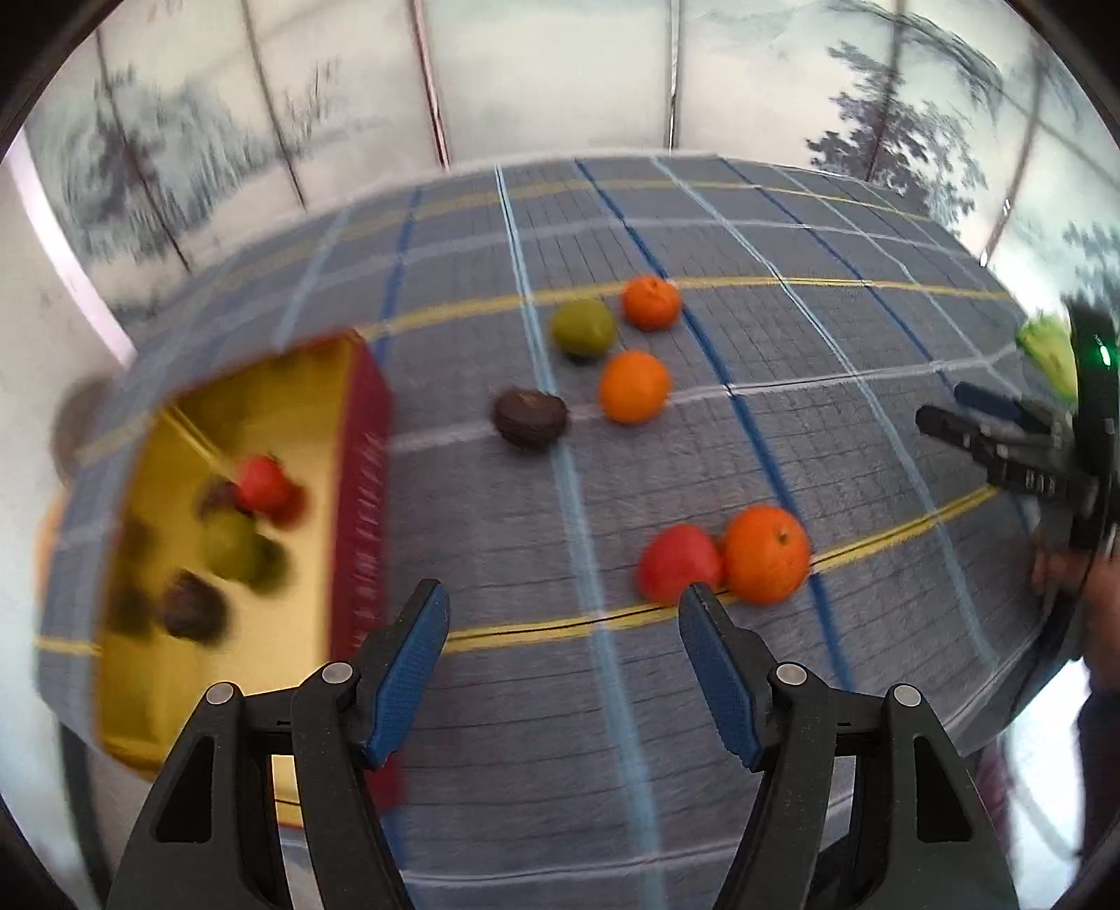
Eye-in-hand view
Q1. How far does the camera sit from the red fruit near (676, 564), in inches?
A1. 6.2 in

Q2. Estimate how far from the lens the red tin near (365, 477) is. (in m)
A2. 0.184 m

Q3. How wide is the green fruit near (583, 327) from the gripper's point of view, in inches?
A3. 1.4 in

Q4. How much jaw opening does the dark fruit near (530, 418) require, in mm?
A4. 38 mm

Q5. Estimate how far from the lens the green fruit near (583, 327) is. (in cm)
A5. 22.7 cm

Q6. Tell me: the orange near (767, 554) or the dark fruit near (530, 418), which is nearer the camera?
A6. The orange

